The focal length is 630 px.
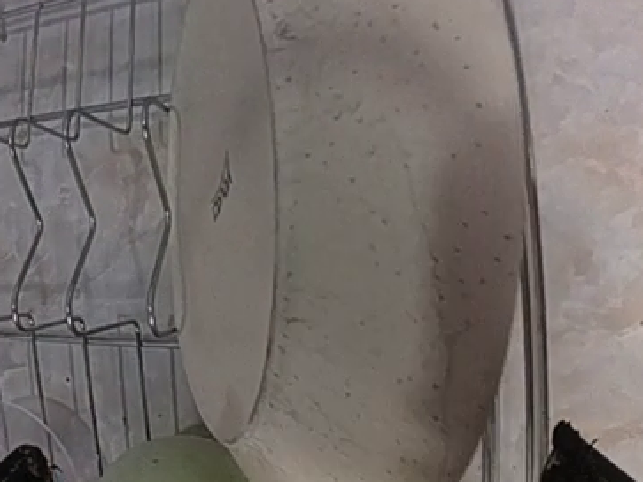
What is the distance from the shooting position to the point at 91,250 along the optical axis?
30.5 cm

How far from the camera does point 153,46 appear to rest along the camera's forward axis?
0.975ft

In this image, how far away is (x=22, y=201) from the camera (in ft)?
1.037

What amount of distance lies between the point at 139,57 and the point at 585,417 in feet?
0.895

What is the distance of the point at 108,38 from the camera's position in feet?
0.996

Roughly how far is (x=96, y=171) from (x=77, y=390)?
11.6 cm

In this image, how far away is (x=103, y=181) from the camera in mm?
303

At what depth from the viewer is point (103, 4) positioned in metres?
0.305

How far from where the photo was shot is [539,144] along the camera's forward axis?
0.255m

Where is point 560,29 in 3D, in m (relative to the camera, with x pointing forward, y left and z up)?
(0.252, -0.107, 0.091)

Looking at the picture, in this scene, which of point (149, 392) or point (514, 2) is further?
point (149, 392)

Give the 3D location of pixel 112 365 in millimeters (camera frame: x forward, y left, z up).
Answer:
(302, 105, -65)

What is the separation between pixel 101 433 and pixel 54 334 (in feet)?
0.191

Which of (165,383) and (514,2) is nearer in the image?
(514,2)

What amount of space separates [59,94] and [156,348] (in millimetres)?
145

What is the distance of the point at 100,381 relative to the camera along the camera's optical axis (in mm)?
304

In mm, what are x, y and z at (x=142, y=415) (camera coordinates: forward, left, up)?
(298, 88, -89)

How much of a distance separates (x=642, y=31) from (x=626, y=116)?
40mm

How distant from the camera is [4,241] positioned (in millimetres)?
319

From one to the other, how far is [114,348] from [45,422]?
0.067 m
